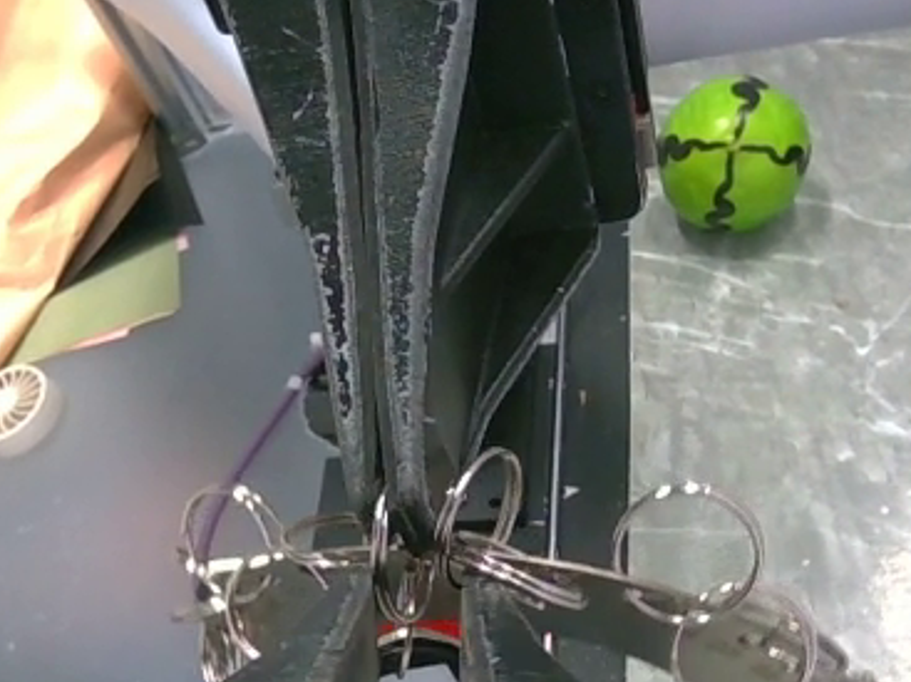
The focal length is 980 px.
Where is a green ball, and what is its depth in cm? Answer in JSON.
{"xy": [733, 147], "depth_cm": 50.2}
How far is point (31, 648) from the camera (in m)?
0.534
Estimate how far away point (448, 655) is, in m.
0.159
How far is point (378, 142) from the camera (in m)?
0.138
